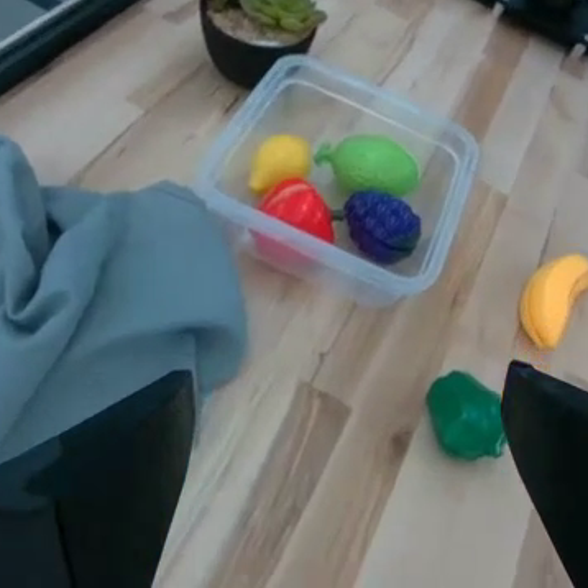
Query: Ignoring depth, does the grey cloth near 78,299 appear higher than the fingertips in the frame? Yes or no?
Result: Yes.
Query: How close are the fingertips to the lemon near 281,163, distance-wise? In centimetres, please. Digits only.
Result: 30.9
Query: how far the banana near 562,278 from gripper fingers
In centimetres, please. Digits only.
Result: 35.7
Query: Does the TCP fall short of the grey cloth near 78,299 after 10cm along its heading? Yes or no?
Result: Yes.
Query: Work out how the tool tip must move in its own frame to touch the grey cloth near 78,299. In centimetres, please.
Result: left by 12.4 / down by 4.0 / forward by 16.2
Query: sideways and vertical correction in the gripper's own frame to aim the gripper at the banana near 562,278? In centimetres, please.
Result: right by 19.4 / down by 6.9
